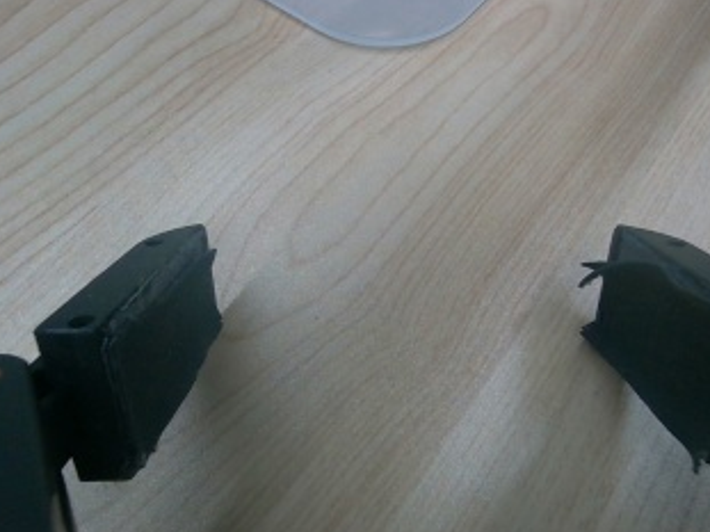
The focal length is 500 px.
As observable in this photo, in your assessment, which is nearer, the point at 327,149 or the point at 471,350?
the point at 471,350

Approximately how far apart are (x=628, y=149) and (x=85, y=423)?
0.12m

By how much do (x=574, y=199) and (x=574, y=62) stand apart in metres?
0.04

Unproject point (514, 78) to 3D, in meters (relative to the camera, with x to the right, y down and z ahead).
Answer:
(0.042, -0.049, 0.128)

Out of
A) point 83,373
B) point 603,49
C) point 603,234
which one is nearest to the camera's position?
point 83,373

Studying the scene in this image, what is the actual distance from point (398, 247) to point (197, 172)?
2.00 inches

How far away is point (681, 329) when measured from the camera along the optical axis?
7.2 centimetres

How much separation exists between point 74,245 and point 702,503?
5.35 inches

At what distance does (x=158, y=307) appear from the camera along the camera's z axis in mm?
75

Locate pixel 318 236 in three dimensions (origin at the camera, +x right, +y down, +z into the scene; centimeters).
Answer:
(-0.8, -0.7, 11.1)

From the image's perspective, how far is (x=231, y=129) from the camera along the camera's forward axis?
0.405 ft

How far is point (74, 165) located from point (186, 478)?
0.08m

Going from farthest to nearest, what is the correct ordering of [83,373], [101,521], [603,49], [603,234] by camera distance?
[603,49] → [603,234] → [101,521] → [83,373]

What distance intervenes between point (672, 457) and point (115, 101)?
0.486ft

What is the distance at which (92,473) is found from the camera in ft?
0.22

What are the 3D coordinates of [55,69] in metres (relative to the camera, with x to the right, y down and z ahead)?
(-0.079, -0.052, 0.133)

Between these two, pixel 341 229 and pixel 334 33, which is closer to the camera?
pixel 341 229

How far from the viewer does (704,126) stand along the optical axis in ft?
0.40

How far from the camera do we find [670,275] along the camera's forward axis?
7.4cm

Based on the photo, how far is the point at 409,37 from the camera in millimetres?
135

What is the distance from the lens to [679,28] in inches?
5.32

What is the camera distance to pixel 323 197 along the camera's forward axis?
0.12 m
